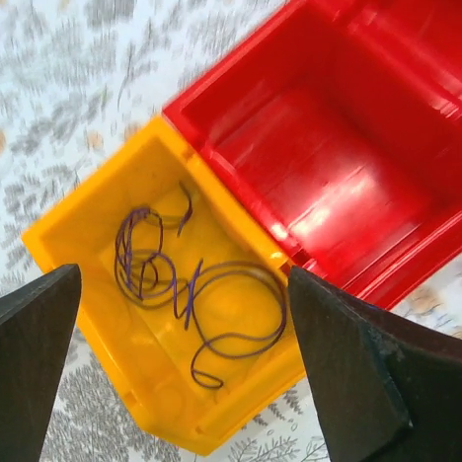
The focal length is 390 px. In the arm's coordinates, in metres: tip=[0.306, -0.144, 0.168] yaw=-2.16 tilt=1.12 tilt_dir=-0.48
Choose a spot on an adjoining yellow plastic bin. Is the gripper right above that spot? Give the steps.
Adjoining yellow plastic bin: at (143, 347)
Spot straight below the gripper: (228, 295)
Error right in the image: about -0.053 m
Error up in the image: about -0.036 m
Image right, in the arm's axes = (cos(yaw), sin(yaw)) = (cos(-2.16), sin(-2.16)) = (-0.556, -0.831)
Image up, in the arm's axes = (-sin(yaw), cos(yaw)) = (0.831, -0.556)
Move = error right * image right + error up * image up = -0.053 * (-0.556, -0.831) + (-0.036) * (0.831, -0.556) = (0.000, 0.064) m
Goal = tip + move = (0.306, -0.144) + (0.000, 0.064) = (0.306, -0.080) m
Distance to move = sqrt(0.000^2 + 0.064^2) = 0.064 m
Lined up (within 0.02 m)? 0.064 >= 0.02, so no
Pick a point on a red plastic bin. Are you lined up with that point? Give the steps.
Red plastic bin: at (354, 123)
Spot straight below the gripper: (228, 295)
Error right in the image: about 0.097 m
Error up in the image: about 0.121 m
Image right, in the arm's axes = (cos(yaw), sin(yaw)) = (cos(-2.16), sin(-2.16)) = (-0.556, -0.831)
Image up, in the arm's axes = (-sin(yaw), cos(yaw)) = (0.831, -0.556)
Move = error right * image right + error up * image up = 0.097 * (-0.556, -0.831) + 0.121 * (0.831, -0.556) = (0.047, -0.148) m
Goal = tip + move = (0.306, -0.144) + (0.047, -0.148) = (0.353, -0.292) m
Distance to move = sqrt(0.047^2 + (-0.148)^2) = 0.155 m
Lined up (within 0.02 m)? 0.155 >= 0.02, so no
